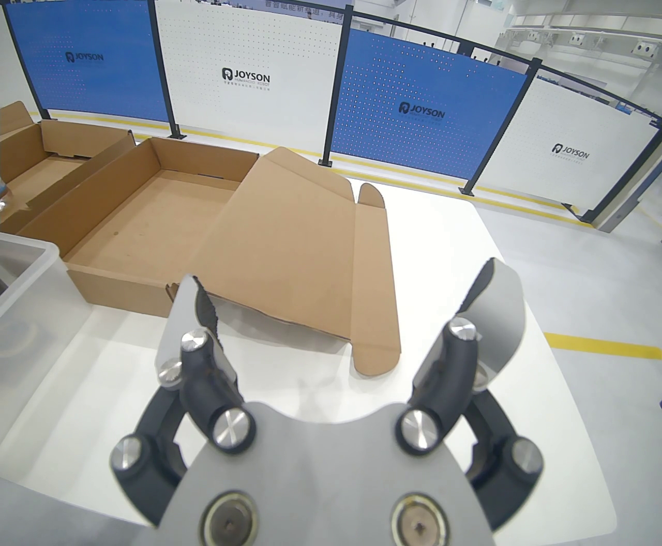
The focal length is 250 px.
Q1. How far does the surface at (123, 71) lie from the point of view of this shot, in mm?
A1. 1989 mm.

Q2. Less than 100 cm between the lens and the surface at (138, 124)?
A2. No.

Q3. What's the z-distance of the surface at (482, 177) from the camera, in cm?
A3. 240.7 cm.

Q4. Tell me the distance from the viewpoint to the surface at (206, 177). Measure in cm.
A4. 49.4 cm.

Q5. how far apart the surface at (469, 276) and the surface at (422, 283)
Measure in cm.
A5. 9.8 cm.

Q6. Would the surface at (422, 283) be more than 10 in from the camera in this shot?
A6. Yes.

